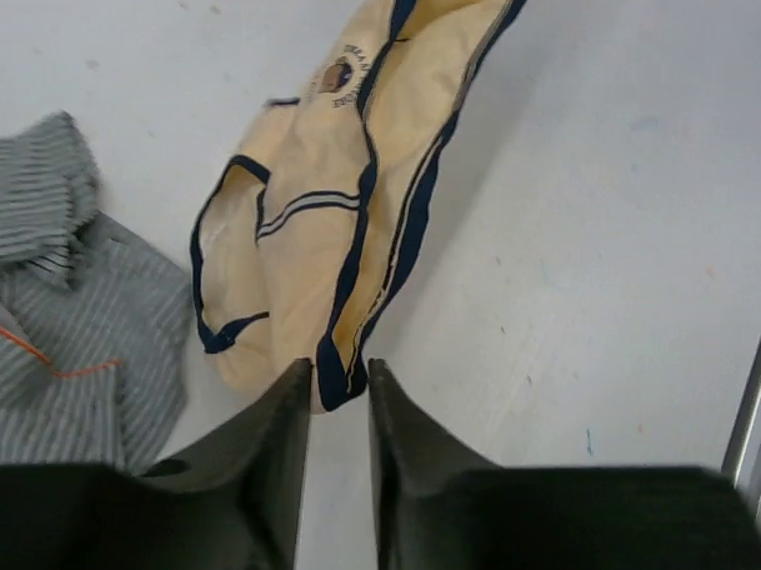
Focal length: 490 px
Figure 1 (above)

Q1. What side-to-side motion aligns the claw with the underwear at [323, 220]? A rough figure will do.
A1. left by 1 cm

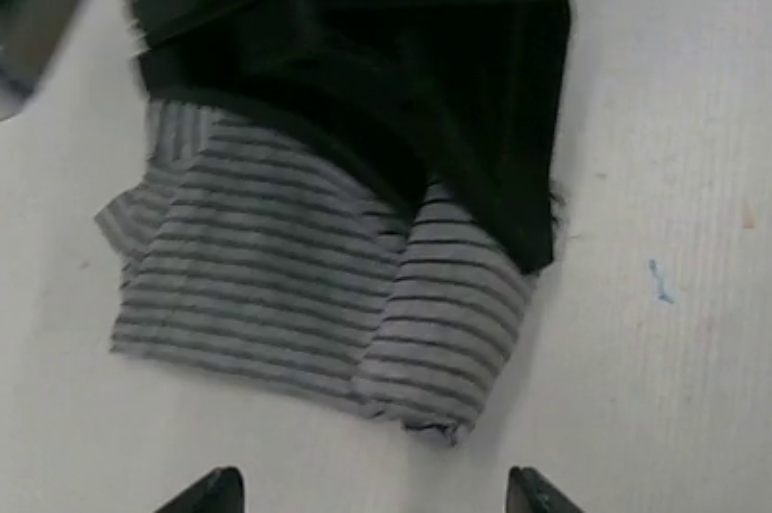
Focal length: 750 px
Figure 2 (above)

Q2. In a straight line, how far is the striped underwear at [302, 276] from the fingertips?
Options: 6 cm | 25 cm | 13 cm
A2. 13 cm

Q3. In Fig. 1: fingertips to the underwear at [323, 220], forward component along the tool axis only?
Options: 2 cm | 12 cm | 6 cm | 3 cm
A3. 6 cm

